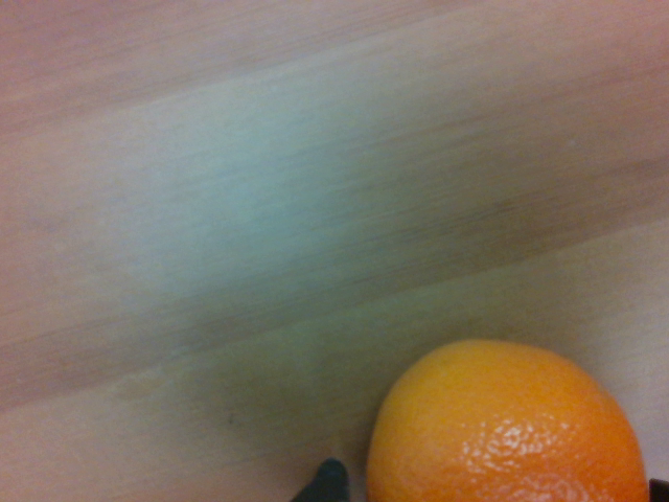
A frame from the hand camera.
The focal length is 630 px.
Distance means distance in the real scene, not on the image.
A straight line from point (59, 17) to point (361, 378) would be 8.2 cm long.
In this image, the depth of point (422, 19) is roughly 10.9 cm.
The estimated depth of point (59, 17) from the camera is 10.7 cm.
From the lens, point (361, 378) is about 11.8 cm away.
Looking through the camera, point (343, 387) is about 11.8 cm away.
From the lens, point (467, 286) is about 11.7 cm away.
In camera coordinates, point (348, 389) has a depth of 11.9 cm.
